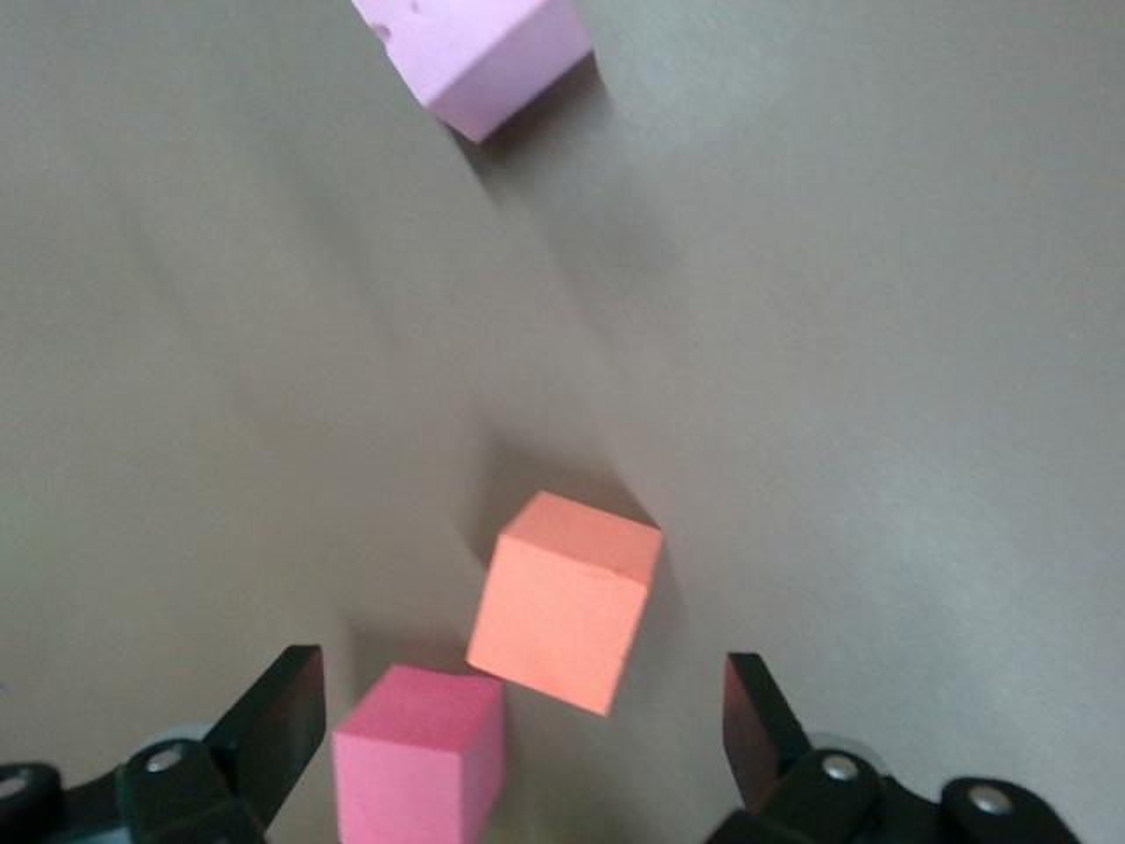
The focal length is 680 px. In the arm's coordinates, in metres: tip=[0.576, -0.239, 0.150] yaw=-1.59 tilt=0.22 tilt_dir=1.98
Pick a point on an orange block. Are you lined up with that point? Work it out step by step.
Orange block: at (566, 598)
Spot straight below the gripper: (601, 530)
Gap right in the image ≈ -0.010 m
Gap up in the image ≈ -0.020 m
Image right, in the arm's axes = (cos(yaw), sin(yaw)) = (cos(-1.59), sin(-1.59)) = (-0.019, -1.000)
Image up, in the arm's axes = (-sin(yaw), cos(yaw)) = (1.000, -0.019)
Move = gap right · image right + gap up · image up = -0.010 · (-0.019, -1.000) + (-0.020) · (1.000, -0.019) = (-0.020, 0.010) m
New position = tip + move = (0.576, -0.239) + (-0.020, 0.010) = (0.556, -0.229) m
Length of the move = √((-0.020)² + 0.010²) = 0.022 m
Lined up (within 0.02 m)? 0.022 ≥ 0.02, so no
